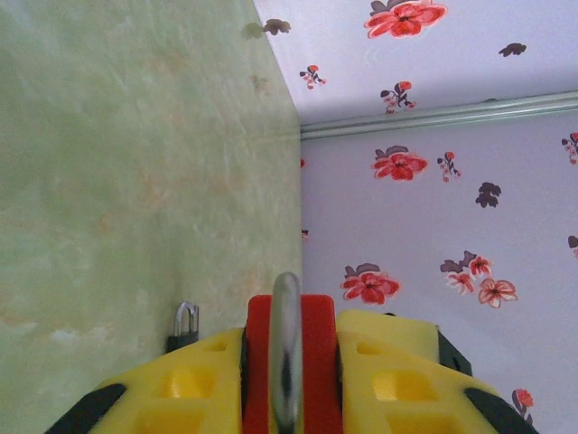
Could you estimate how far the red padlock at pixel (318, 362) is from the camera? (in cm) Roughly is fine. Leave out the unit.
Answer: 8
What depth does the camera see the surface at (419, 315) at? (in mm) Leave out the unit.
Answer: 708
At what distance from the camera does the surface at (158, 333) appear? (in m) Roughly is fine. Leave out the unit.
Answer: 0.24
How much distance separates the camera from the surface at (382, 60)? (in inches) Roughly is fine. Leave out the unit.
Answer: 25
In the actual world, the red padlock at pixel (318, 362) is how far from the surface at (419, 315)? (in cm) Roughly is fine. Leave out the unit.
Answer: 70
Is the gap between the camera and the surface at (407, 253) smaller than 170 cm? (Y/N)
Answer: Y.
